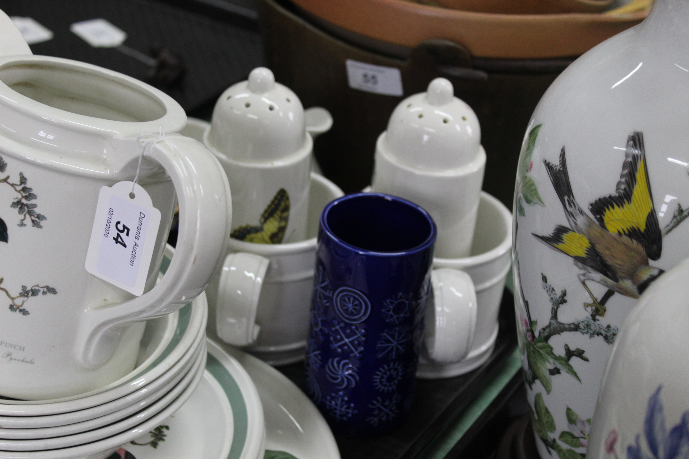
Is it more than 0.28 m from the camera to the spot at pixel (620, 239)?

Yes.

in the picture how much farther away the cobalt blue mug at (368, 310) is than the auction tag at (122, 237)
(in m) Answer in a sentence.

Compared with the auction tag at (122, 237), the cobalt blue mug at (368, 310) is farther from the lens by 0.108 m.

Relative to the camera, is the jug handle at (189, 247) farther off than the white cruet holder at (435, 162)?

No.

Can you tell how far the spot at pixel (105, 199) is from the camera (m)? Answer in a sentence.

The z-distance from the camera to the spot at pixel (105, 199) is 0.439 m.

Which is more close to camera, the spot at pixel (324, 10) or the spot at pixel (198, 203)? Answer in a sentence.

When the spot at pixel (324, 10) and the spot at pixel (198, 203) are compared by distance to the camera, the closer is the spot at pixel (198, 203).

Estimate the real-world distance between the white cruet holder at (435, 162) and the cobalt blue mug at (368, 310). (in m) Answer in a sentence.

Going straight from the white cruet holder at (435, 162) to the cobalt blue mug at (368, 310) covers 0.113 m.

